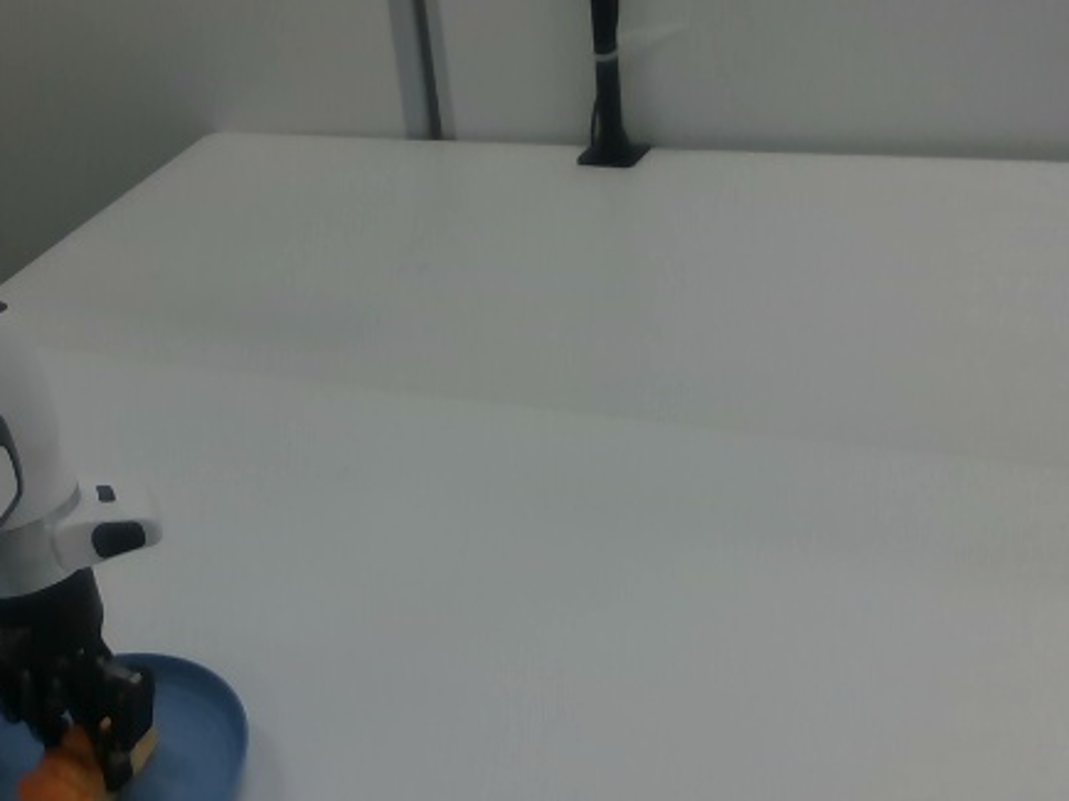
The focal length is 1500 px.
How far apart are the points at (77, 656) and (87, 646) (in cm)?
1.0
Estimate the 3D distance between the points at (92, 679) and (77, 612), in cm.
4.9
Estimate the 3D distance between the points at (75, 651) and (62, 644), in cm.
1.1
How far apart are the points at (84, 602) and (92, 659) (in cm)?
4.0
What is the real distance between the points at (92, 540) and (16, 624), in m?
0.072
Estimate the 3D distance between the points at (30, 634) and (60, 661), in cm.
4.4
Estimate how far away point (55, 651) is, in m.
0.942
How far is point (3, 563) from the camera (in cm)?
89.8
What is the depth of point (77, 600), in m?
0.942
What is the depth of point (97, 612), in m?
0.964
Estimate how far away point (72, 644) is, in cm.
94.6
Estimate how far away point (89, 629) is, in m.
0.955
